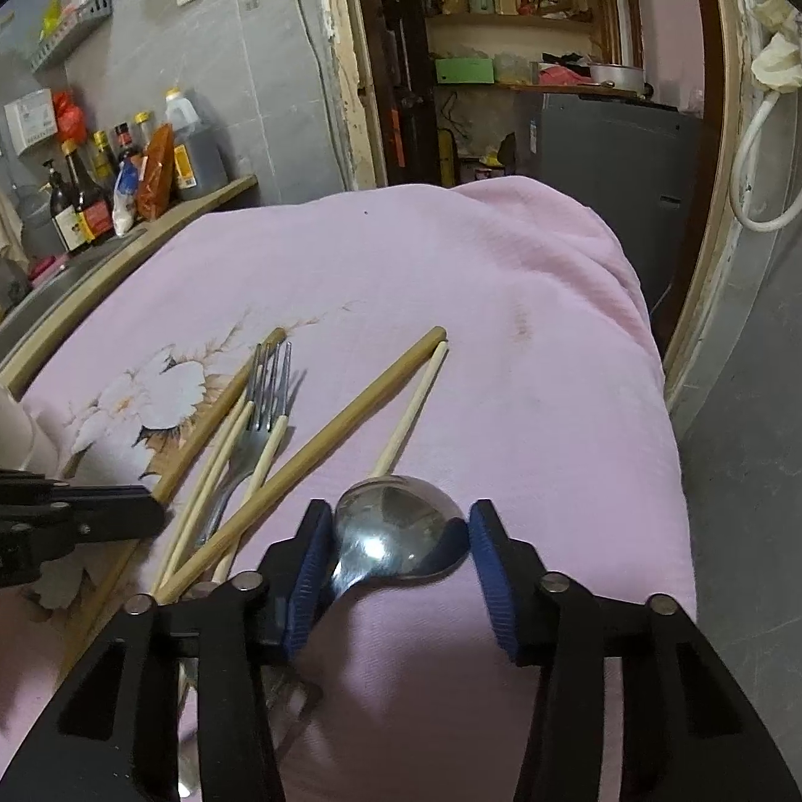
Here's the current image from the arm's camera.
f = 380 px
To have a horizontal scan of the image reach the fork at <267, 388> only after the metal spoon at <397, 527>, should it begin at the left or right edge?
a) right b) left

a

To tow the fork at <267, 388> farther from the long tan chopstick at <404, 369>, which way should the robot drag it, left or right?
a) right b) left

b

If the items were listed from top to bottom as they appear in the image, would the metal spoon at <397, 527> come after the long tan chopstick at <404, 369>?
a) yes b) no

a

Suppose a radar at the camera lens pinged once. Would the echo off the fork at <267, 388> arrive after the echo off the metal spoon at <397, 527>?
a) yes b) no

a

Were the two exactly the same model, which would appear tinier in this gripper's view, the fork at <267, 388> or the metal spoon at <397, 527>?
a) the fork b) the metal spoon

a

